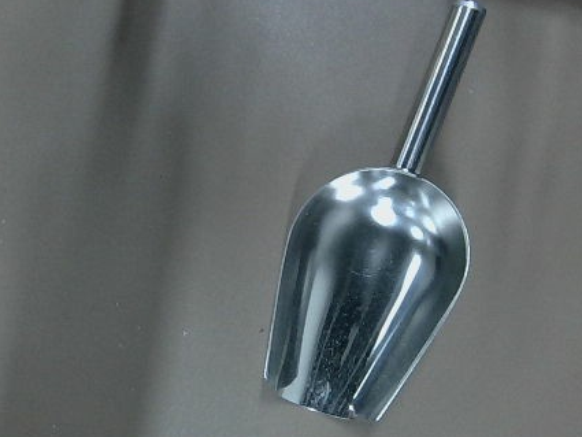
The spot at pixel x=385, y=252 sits 0.355 m from the camera.
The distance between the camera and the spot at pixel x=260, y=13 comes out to 0.387 m.
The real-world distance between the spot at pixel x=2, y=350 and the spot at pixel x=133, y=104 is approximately 0.164 m.
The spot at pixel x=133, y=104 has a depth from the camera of 0.377 m.
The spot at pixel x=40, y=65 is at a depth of 0.374 m.
